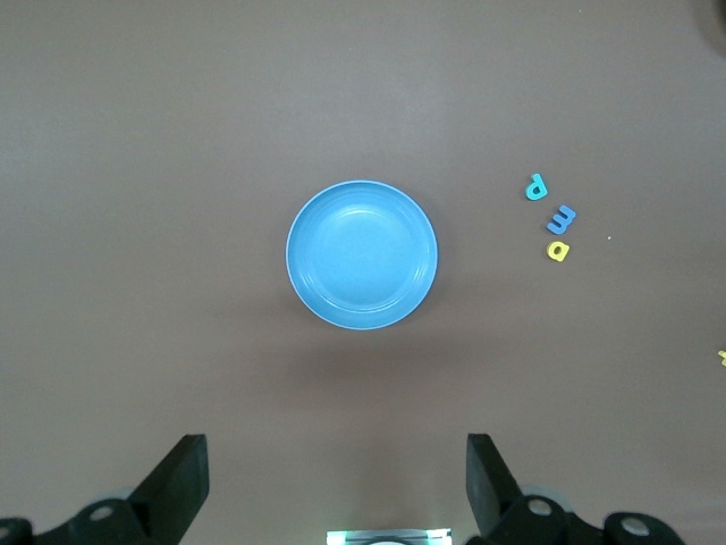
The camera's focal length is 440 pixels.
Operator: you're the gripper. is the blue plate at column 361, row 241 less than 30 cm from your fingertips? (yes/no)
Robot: no
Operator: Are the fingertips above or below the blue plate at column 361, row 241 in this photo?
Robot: below
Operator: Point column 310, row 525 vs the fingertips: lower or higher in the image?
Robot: lower
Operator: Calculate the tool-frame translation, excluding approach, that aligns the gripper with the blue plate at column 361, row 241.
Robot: 0.3 cm right, 7.3 cm up
